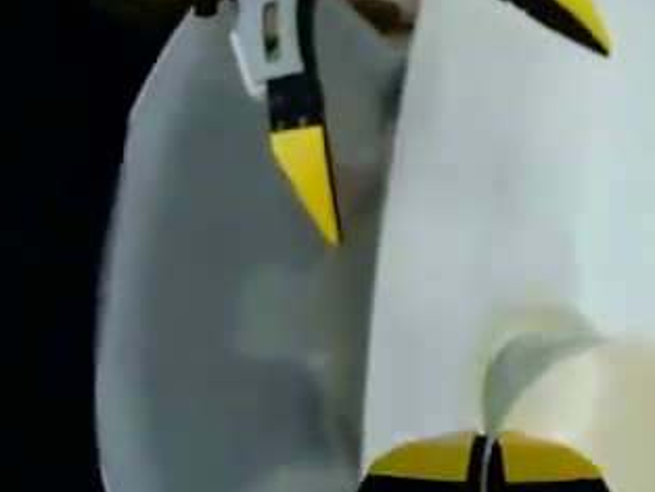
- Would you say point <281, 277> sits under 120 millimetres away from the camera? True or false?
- False.
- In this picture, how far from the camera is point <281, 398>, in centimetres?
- Estimated at 30.5 centimetres.
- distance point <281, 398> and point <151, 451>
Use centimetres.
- Roughly 10.5 centimetres in a straight line.
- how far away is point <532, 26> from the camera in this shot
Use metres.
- 0.311 metres from the camera.
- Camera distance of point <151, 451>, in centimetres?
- 23.9 centimetres from the camera.
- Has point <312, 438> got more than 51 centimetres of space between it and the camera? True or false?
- False.
